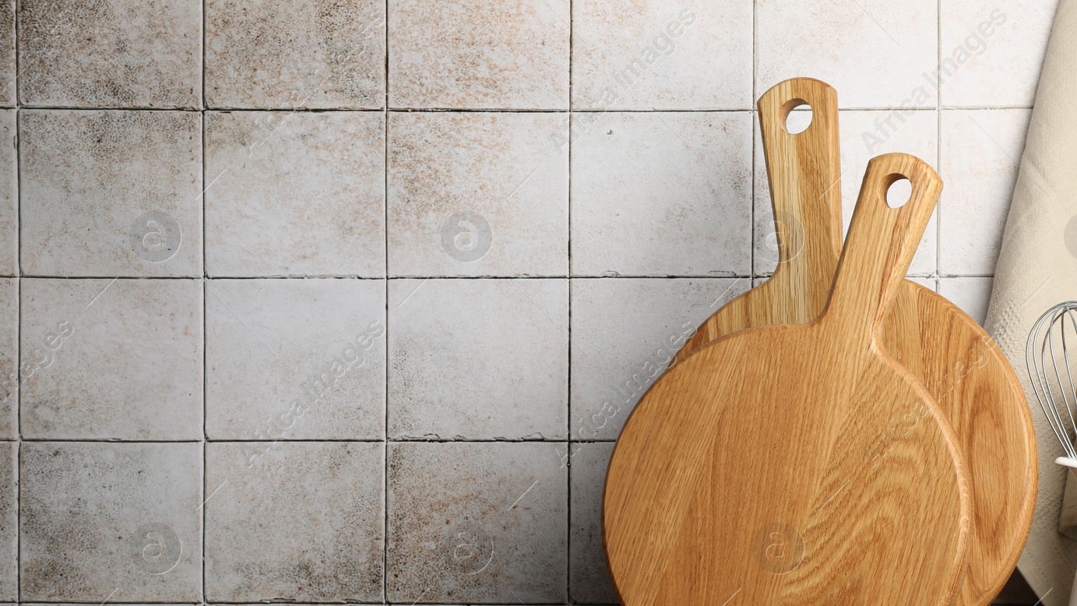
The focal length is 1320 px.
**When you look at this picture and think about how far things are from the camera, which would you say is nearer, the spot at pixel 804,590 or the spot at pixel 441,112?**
spot at pixel 804,590

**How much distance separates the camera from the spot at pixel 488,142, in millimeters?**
1059

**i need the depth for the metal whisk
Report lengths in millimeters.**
967

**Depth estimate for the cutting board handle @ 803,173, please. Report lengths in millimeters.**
936

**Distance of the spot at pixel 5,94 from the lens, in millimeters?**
1069

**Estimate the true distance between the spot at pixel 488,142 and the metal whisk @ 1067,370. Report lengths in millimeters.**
479

